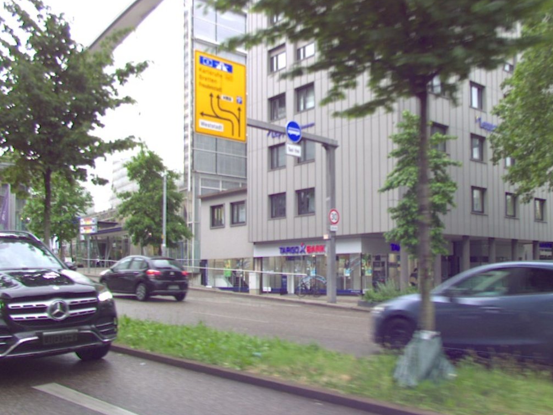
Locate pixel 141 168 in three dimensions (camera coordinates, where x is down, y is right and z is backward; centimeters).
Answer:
(-213, -780, -3243)

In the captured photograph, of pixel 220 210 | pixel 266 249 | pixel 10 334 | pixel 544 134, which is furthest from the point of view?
pixel 220 210

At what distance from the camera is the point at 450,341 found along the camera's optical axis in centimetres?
737

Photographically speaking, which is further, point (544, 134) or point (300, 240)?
point (300, 240)

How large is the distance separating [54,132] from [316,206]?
21.5 m

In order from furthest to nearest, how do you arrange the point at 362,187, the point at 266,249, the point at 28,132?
the point at 266,249 → the point at 362,187 → the point at 28,132

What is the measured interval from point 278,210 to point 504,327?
28636mm

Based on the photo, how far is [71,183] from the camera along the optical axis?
1217 cm

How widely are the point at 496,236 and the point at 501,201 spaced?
2209 millimetres

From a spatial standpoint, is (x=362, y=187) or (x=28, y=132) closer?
(x=28, y=132)

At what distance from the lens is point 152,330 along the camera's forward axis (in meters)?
9.04

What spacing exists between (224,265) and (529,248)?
934 inches

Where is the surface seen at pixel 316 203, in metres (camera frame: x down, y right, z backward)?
(-0.22, 2.31, -32.12)

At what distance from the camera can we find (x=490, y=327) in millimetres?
6926

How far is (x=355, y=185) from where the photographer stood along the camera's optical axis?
98.4ft

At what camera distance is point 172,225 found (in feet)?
108

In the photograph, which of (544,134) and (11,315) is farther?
(544,134)

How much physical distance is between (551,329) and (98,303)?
5.71 metres

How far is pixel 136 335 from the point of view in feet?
29.7

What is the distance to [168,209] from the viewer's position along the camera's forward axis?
32.9 m

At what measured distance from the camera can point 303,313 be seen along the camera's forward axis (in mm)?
17287

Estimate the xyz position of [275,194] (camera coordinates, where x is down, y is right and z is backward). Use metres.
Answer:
(-0.75, -0.06, -35.26)

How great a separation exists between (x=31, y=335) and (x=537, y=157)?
21104 mm
